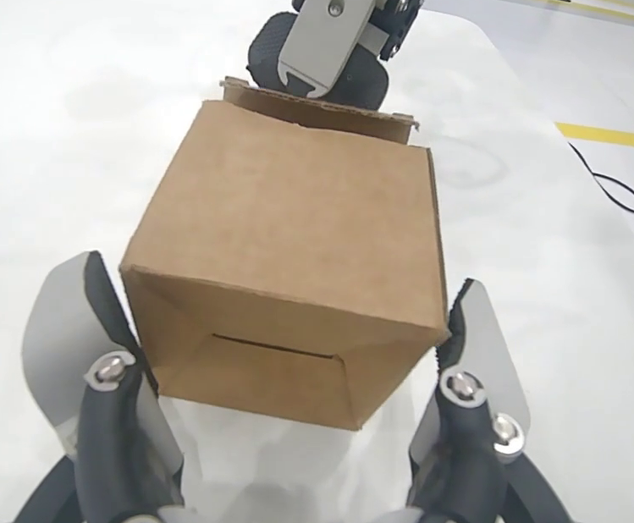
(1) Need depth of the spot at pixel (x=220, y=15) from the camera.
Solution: Close to 38.1 centimeters.
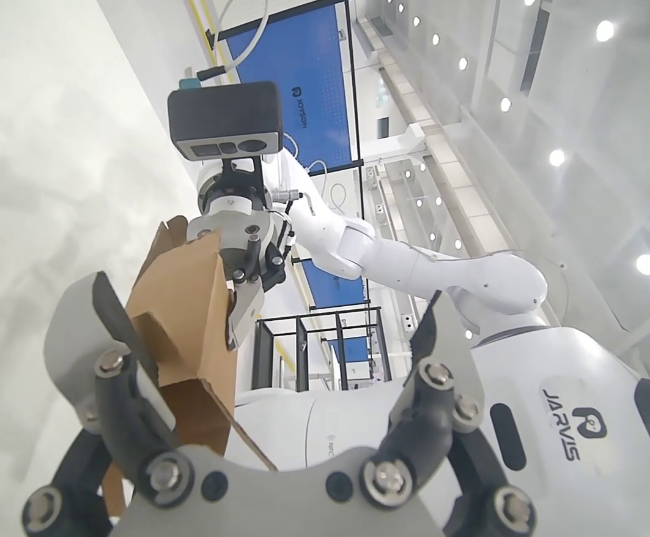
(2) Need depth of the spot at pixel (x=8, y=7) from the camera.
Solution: Close to 22.0 centimeters.
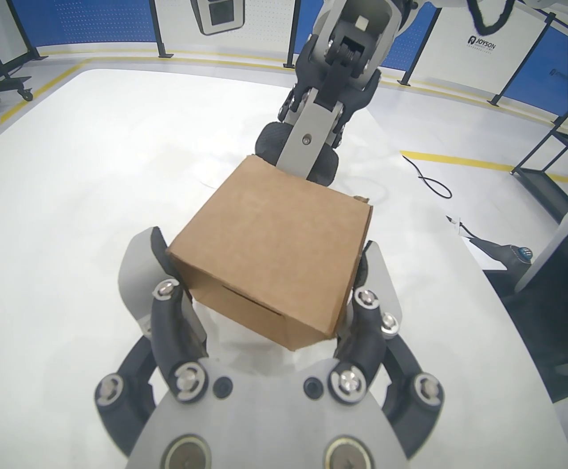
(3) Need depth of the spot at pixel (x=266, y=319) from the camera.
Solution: Close to 9.5 centimeters.
